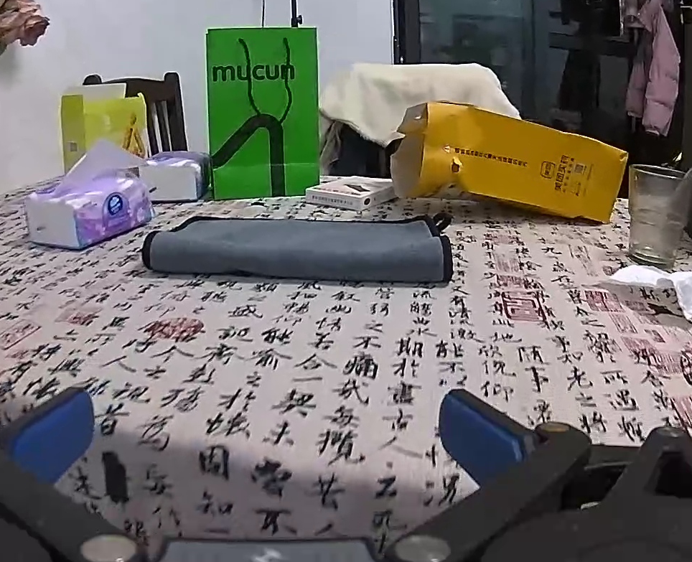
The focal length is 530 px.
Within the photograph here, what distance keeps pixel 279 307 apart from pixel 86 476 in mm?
205

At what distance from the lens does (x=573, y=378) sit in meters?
0.329

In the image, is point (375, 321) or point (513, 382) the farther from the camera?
point (375, 321)

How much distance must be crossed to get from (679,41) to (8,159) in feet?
10.992

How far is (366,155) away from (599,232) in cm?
107.0

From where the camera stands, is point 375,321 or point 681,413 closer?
point 681,413

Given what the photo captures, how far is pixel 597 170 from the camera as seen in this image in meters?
0.683

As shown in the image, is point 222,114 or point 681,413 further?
point 222,114

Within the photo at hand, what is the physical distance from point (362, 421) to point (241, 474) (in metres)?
0.073

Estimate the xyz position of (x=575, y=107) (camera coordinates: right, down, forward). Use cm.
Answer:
(156.6, -112.9, 320.4)

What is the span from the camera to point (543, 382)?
1.073 feet

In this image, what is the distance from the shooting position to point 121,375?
0.320 m

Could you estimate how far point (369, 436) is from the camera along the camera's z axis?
276mm

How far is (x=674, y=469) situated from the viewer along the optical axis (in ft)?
0.249

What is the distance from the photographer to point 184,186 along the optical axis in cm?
78.3

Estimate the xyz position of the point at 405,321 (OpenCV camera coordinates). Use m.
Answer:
(0.046, 0.032, 0.410)

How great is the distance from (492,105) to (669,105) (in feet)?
4.971

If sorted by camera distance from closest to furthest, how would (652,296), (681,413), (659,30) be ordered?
(681,413), (652,296), (659,30)

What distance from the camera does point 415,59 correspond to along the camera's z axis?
2.160 m

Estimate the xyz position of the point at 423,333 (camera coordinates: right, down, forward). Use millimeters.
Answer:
(58, 39, 392)

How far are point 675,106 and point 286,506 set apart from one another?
293.4 centimetres

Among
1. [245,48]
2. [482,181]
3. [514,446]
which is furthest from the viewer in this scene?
[245,48]

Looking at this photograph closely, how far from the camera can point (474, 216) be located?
0.743m
